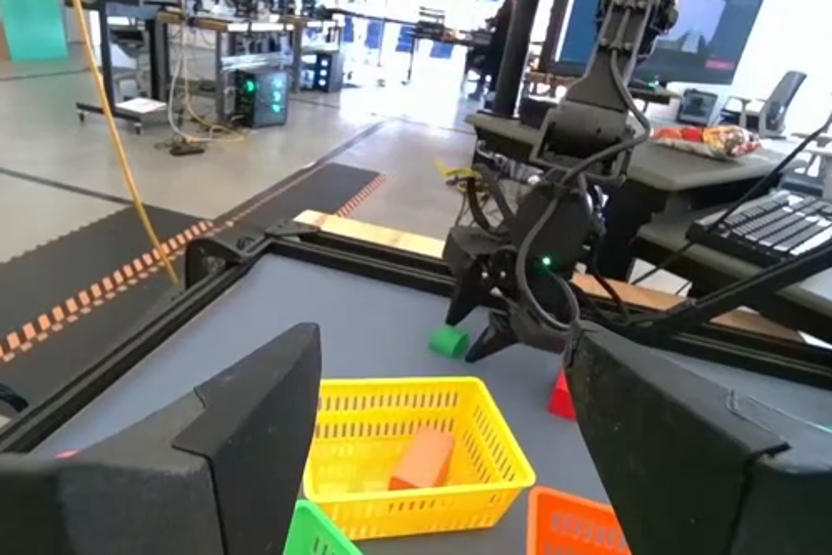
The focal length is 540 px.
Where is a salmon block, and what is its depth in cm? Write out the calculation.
Pixel: (426, 457)
Edge pixels: (402, 455), (445, 468)
Span in the image = √((445 - 402)² + (468 - 455)²) = 45 px
True span ≈ 3.2 cm
Depth = focal length × true span / span in the image = 540 × 3.2 / 45 = 38.4 cm
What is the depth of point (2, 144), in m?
3.443
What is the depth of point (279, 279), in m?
0.677
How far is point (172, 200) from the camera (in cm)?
300.7
